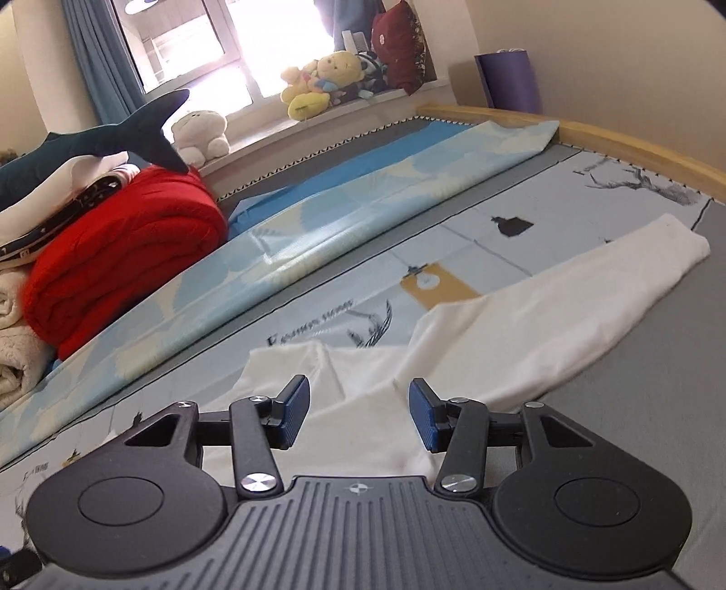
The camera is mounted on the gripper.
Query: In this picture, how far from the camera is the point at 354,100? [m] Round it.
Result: ~1.12 metres.
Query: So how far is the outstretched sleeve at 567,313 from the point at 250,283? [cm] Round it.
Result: ~47 centimetres.
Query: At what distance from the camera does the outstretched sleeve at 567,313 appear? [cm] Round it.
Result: ~31 centimetres.
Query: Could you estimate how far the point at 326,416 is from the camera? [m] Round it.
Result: ~0.30 metres.
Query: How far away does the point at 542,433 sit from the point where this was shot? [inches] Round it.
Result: ~3 inches.
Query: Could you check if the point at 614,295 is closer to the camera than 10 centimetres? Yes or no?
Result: No.
